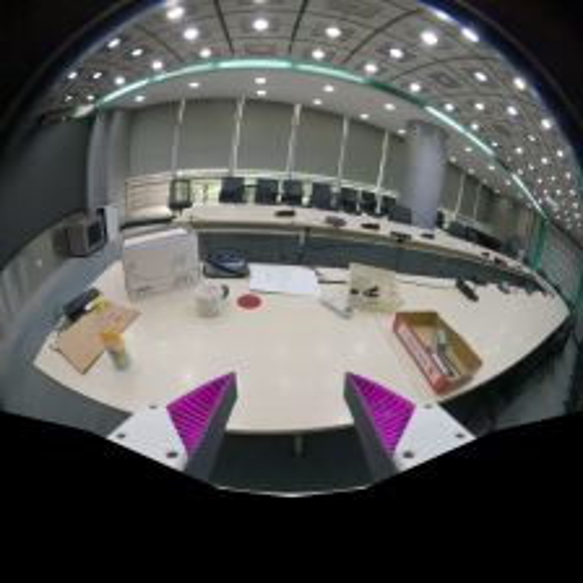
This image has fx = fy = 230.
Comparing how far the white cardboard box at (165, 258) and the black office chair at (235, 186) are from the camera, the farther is the black office chair.
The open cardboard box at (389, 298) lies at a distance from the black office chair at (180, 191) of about 504.4 cm.
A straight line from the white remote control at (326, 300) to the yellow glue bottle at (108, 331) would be 74.7 cm long.
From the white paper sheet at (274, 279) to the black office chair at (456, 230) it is 406.6 cm.
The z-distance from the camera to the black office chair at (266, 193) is 446.4 cm.
